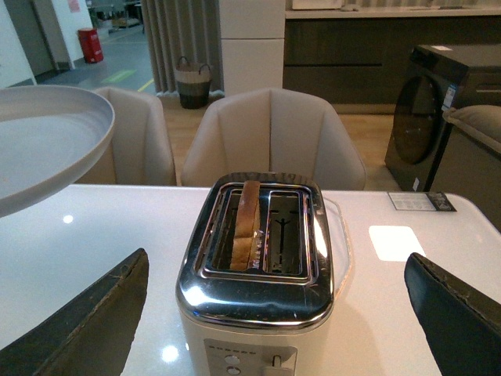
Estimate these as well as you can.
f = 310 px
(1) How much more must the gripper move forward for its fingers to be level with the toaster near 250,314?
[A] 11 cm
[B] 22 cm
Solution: [A] 11 cm
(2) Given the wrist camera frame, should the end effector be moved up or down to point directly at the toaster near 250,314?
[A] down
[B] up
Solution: [A] down
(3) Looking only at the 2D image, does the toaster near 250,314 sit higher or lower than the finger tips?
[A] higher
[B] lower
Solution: [B] lower
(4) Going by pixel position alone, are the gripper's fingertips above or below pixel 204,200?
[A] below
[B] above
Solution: [A] below
